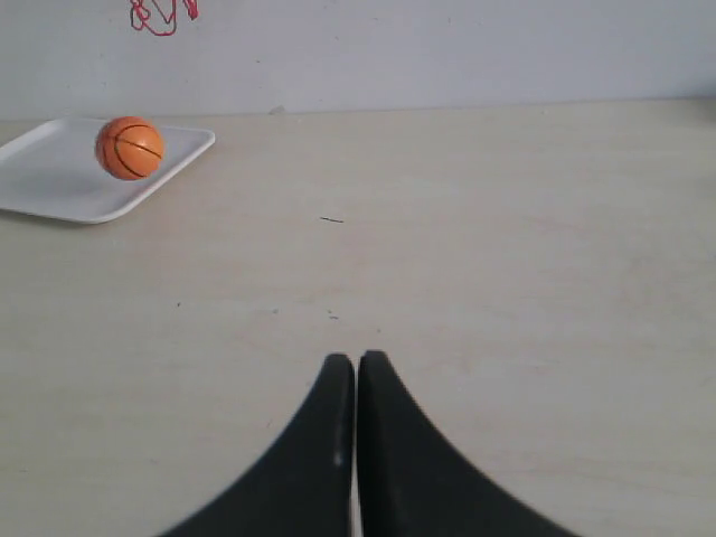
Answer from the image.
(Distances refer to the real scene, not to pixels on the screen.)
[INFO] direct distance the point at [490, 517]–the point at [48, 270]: 46.4 cm
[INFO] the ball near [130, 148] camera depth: 50.6 cm
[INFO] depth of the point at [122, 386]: 34.0 cm
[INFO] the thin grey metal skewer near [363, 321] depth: not found
